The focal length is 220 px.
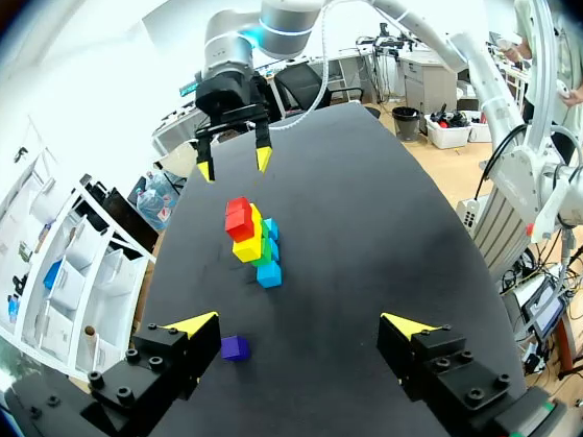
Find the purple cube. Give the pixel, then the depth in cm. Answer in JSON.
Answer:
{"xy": [232, 348], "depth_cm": 25.9}

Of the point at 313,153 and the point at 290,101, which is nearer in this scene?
the point at 313,153

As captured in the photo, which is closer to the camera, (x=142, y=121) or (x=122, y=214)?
(x=122, y=214)

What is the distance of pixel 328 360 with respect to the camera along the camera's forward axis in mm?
240

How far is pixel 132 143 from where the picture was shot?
228.7 centimetres

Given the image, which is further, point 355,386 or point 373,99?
point 373,99

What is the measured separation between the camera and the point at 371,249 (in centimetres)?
33.1

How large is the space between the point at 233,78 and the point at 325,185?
28.9cm

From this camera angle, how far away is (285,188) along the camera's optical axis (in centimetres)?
50.7

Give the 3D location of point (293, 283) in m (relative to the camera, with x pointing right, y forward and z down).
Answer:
(0.003, 0.336, 0.102)

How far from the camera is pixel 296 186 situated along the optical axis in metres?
0.499

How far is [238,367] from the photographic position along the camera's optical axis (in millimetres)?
264

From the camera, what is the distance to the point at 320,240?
376mm

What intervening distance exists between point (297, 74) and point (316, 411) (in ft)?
5.779

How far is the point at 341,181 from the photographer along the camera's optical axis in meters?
0.461

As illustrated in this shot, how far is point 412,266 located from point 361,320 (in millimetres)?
113

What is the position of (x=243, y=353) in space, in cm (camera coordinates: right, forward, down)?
(-6.9, 26.2, 18.7)

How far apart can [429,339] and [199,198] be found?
0.648 metres
